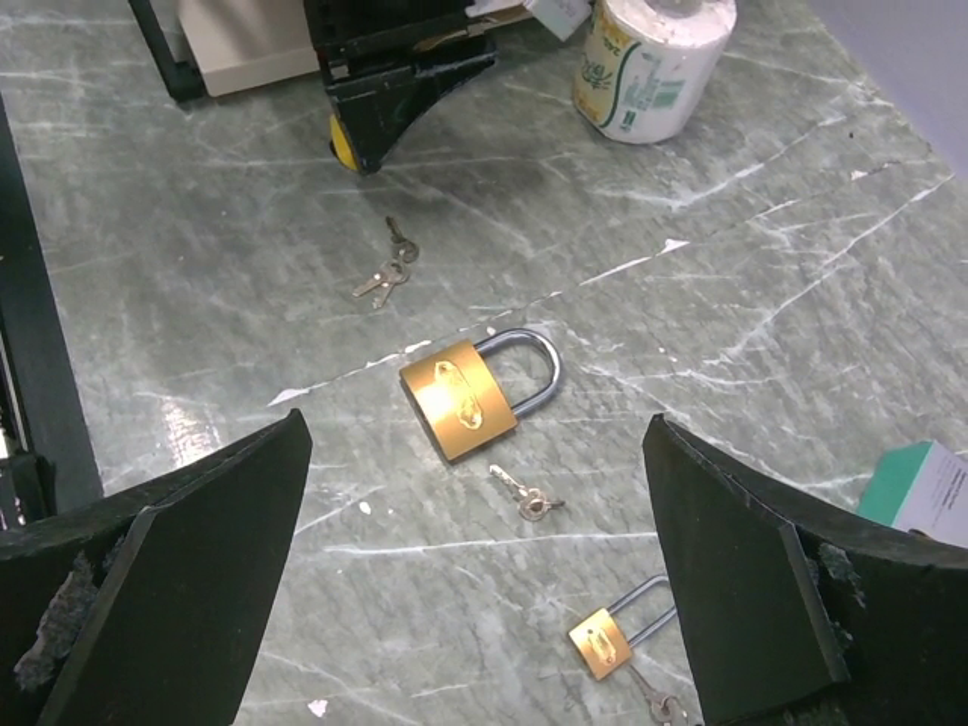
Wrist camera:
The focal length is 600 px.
[INFO] the brass padlock at (456,394) actual length: 10.4 cm
[INFO] the brass padlock at (456,394) grip opening: 6.4 cm
